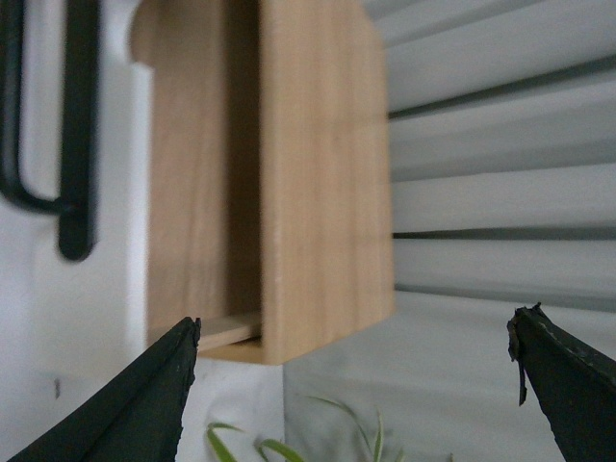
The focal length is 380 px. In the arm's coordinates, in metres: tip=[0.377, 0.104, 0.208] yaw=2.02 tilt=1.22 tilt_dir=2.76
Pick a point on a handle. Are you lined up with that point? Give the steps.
Handle: at (77, 125)
Going straight down, the gripper lands at: (123, 311)
Gap right in the image ≈ 0.004 m
Gap up in the image ≈ 0.081 m
Image right, in the arm's axes = (cos(yaw), sin(yaw)) = (cos(2.02), sin(2.02)) = (-0.434, 0.901)
Image up, in the arm's axes = (-sin(yaw), cos(yaw)) = (-0.901, -0.434)
Move = gap right · image right + gap up · image up = 0.004 · (-0.434, 0.901) + 0.081 · (-0.901, -0.434) = (-0.075, -0.032) m
Goal = tip + move = (0.377, 0.104) + (-0.075, -0.032) = (0.302, 0.072) m
Length of the move = √((-0.075)² + (-0.032)²) = 0.082 m
Lined up (within 0.02 m)? 0.082 ≥ 0.02, so no
